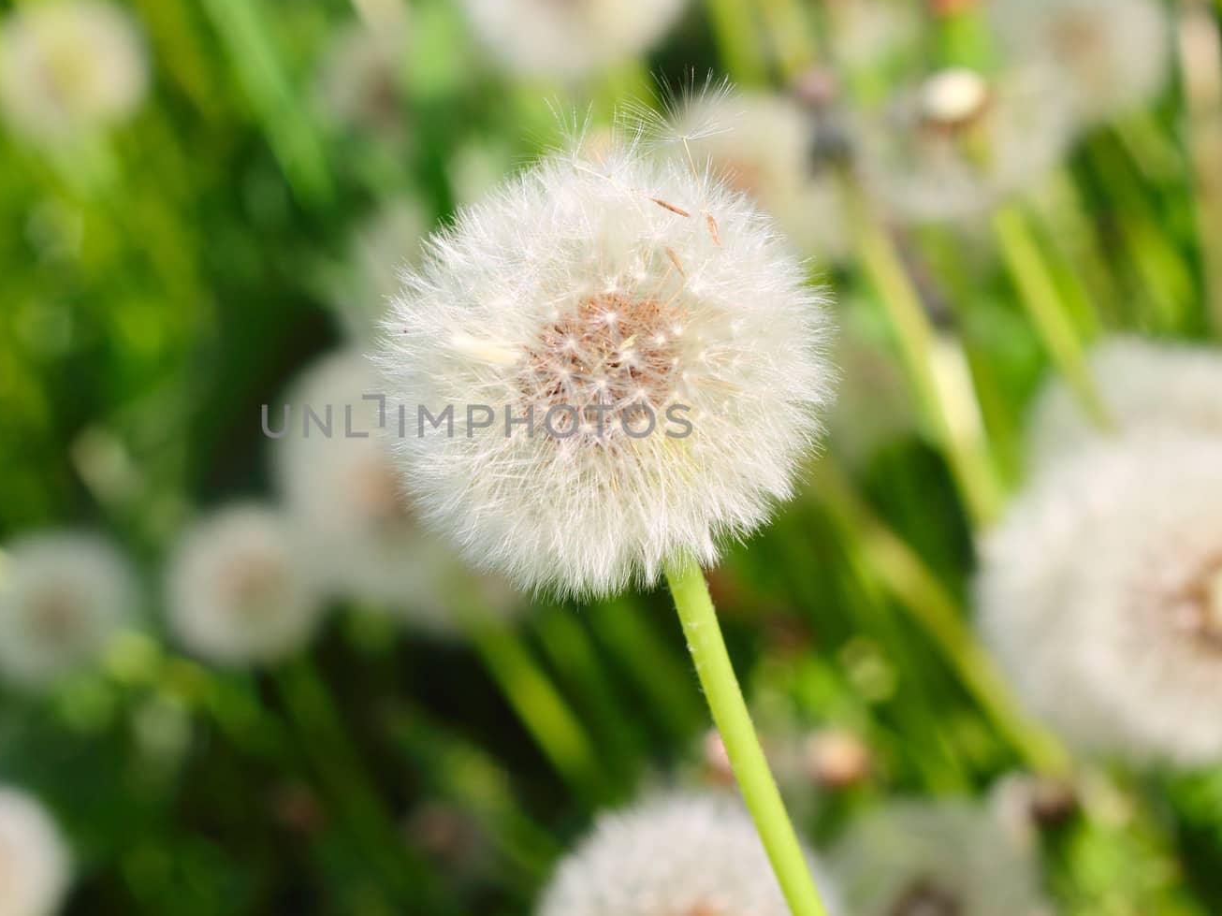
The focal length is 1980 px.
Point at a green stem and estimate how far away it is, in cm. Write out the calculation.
Position in the image: (935, 617)
Edge pixels: (818, 464), (1061, 773)
Apparent size = sqrt((1061 - 818)^2 + (773 - 464)^2) = 393 px
Real size: about 6.3 cm
Distance from the camera = focal length * real size / apparent size = 1980 * 6.3 / 393 = 31.7 cm
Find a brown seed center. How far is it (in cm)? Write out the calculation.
Position in the image: (603, 369)
Edge pixels: (538, 424), (672, 309)
Apparent size = sqrt((672 - 538)^2 + (424 - 309)^2) = 177 px
Real size: about 1.9 cm
Distance from the camera = focal length * real size / apparent size = 1980 * 1.9 / 177 = 21.3 cm
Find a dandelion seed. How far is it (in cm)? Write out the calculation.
Position in the image: (573, 366)
Edge pixels: (456, 541), (752, 212)
Apparent size = sqrt((752 - 456)^2 + (541 - 212)^2) = 443 px
Real size: about 4.8 cm
Distance from the camera = focal length * real size / apparent size = 1980 * 4.8 / 443 = 21.5 cm
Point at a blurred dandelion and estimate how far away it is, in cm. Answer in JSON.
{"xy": [1086, 29], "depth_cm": 38.4}
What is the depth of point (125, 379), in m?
0.483
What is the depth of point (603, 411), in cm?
21.1
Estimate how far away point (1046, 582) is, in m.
0.289
